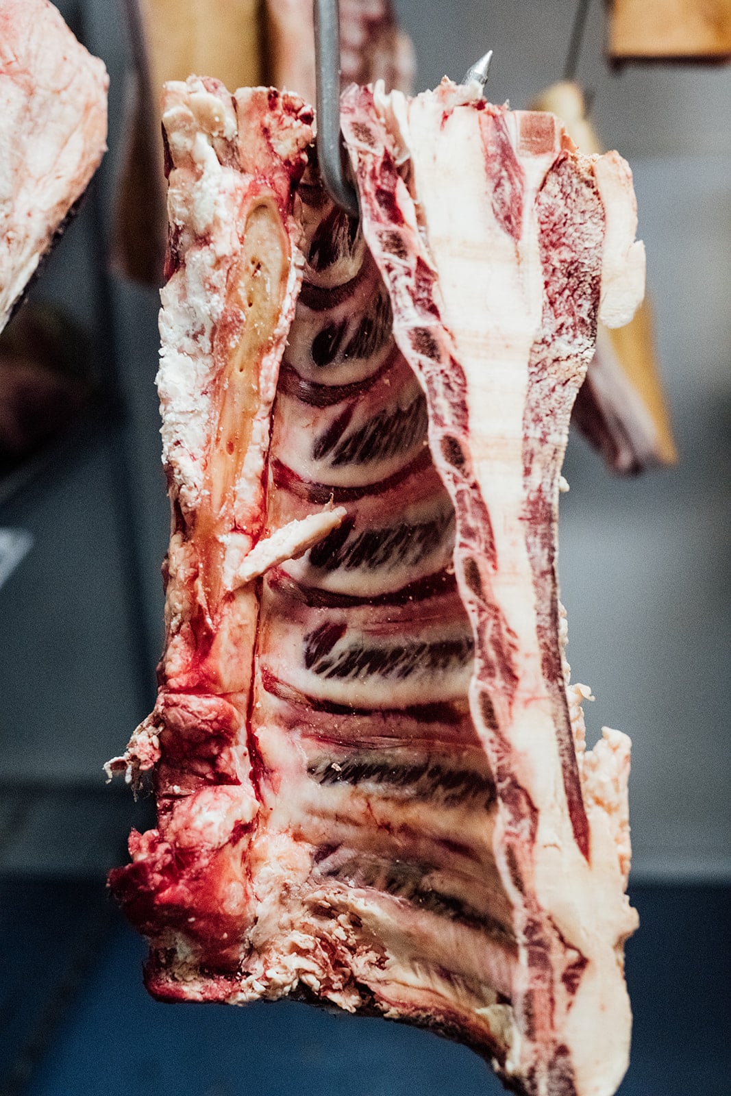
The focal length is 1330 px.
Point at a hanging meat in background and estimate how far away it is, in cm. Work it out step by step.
Pixel: (621, 351)
Edge pixels: (564, 81), (640, 469)
Span in the image = sqrt((640 - 564)^2 + (469 - 81)^2) = 395 px
Physical span: about 34.0 cm
Distance = focal length * physical span / span in the image = 1330 * 34.0 / 395 = 114.5 cm
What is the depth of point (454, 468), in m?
0.54
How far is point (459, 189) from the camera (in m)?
0.56
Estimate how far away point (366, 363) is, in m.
0.59
